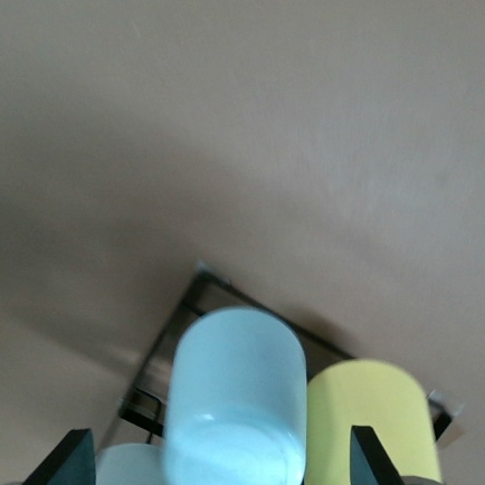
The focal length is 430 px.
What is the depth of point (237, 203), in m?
0.305
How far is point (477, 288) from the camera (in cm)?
32.4
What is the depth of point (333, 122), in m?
0.292
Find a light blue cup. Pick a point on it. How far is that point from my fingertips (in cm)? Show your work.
Where the fingertips would meet: at (224, 435), depth ≈ 16.4 cm
Light blue cup: at (234, 431), depth ≈ 18.2 cm
Ahead = object depth − fingertip depth = 18.2 − 16.4 = 1.8 cm
Right of the fingertips ≈ 0.3 cm
Down from the fingertips ≈ 0.5 cm
Total distance = √(ahead² + right² + down²) = √(1.8² + 0.3² + 0.5²) = 1.9 cm
